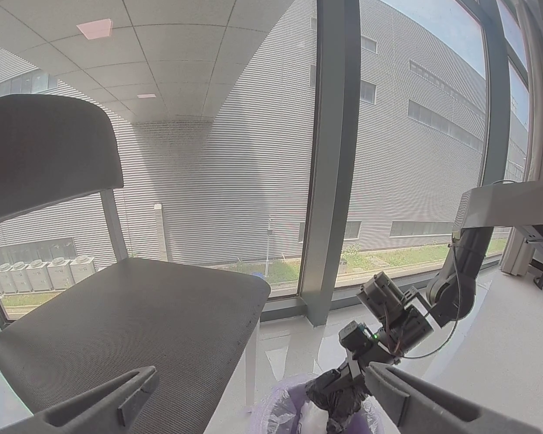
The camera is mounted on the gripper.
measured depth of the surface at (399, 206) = 104.0 cm
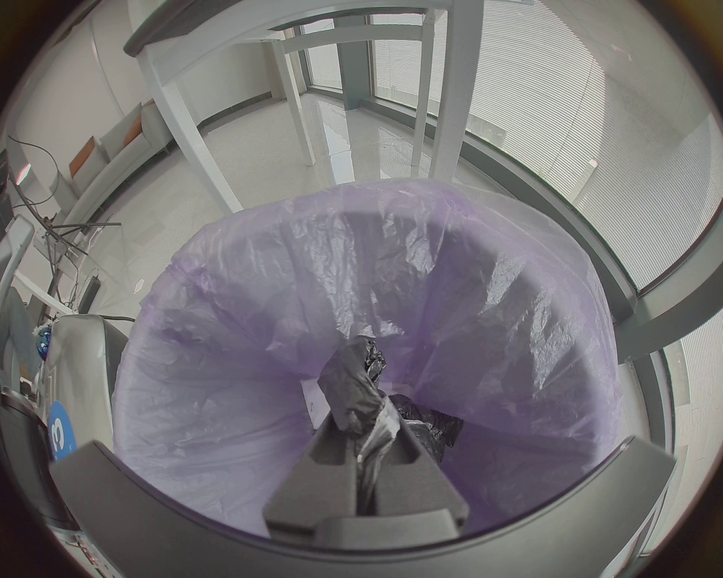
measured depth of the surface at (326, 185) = 47.8 cm
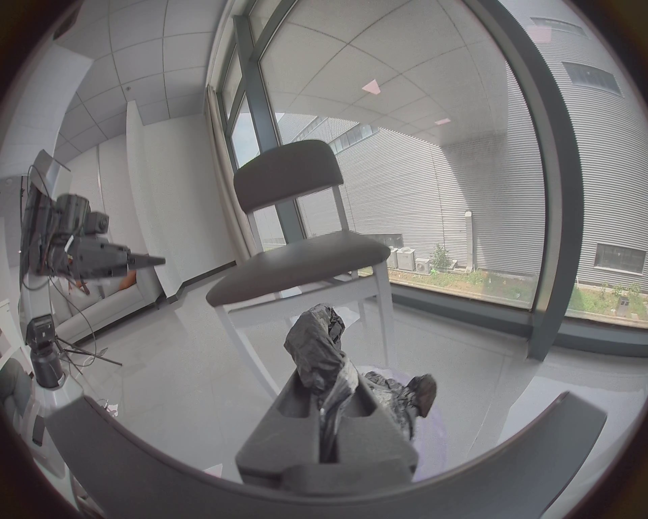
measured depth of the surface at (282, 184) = 56.7 cm
